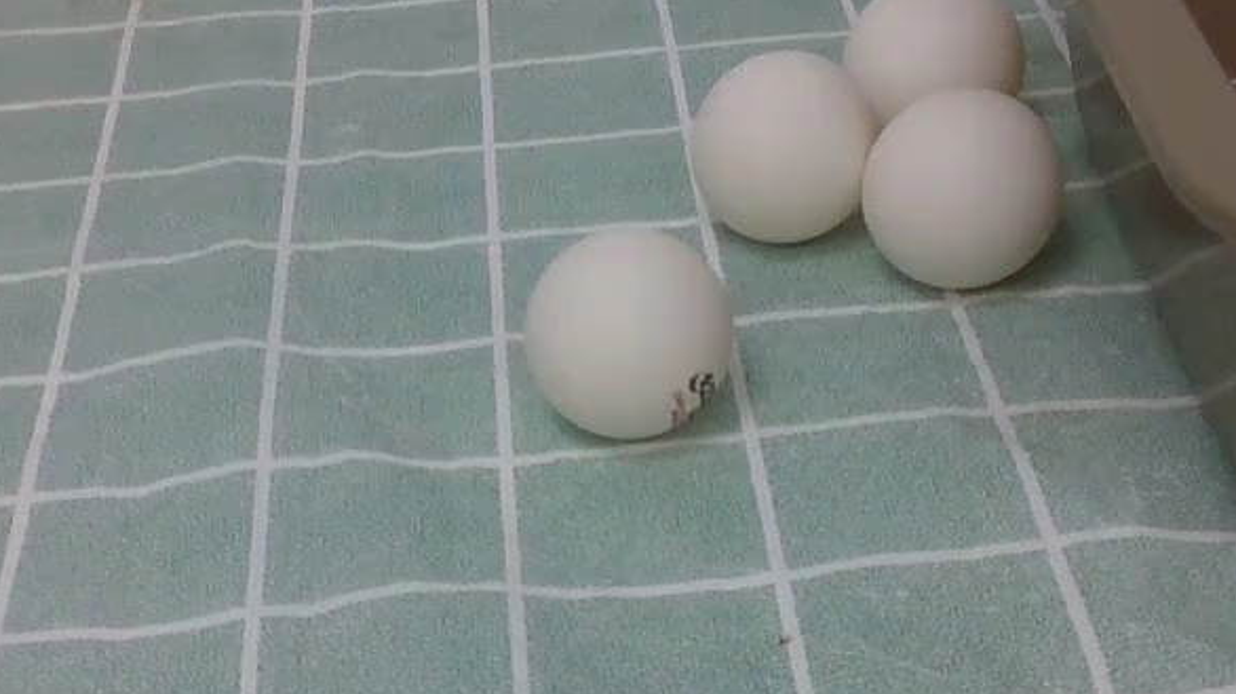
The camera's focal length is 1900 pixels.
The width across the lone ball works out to four centimetres.
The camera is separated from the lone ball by thirty-five centimetres.
